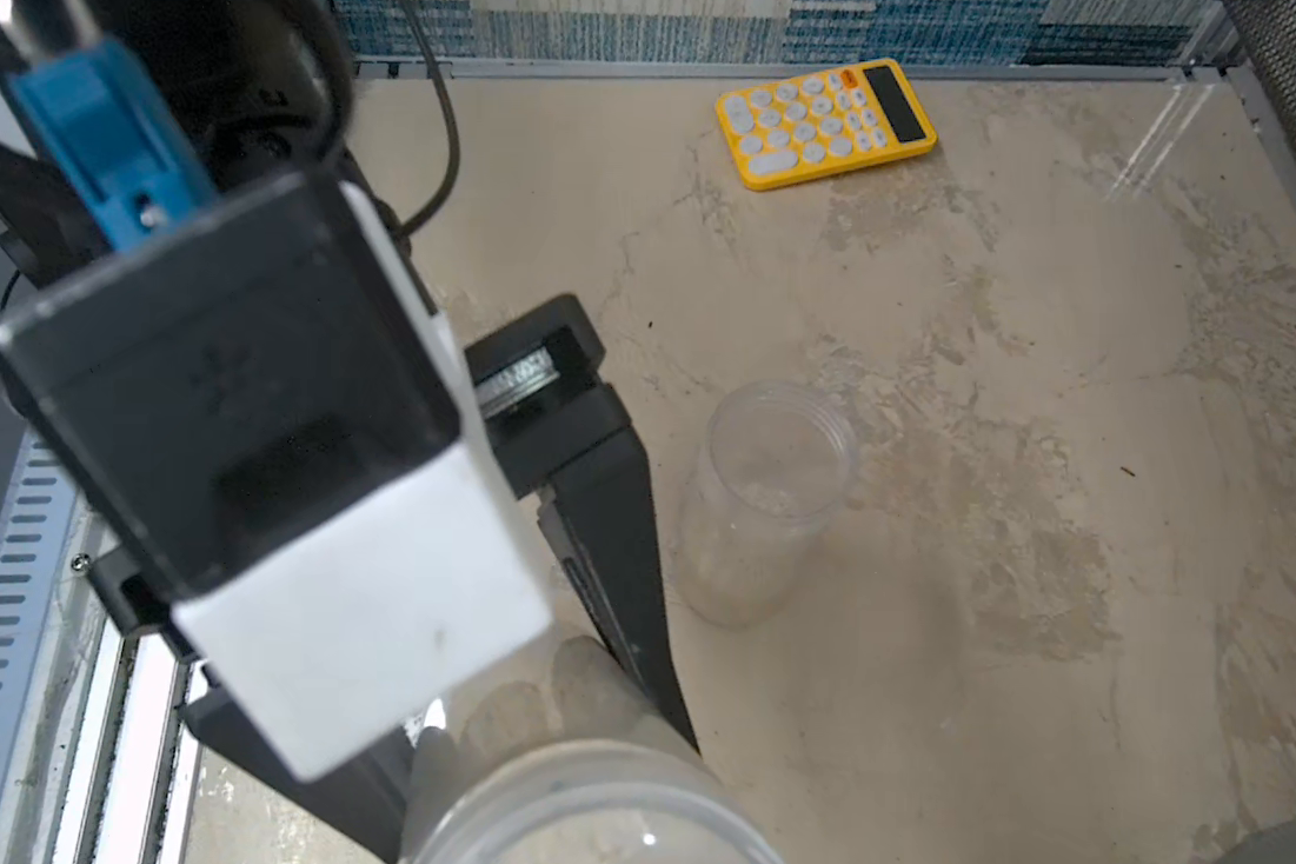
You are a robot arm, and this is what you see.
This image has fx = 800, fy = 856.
Input: longest dimension the yellow calculator
Use centimeters. Answer in a sentence.
Output: In the real world, the longest dimension of the yellow calculator is about 14.0 cm.
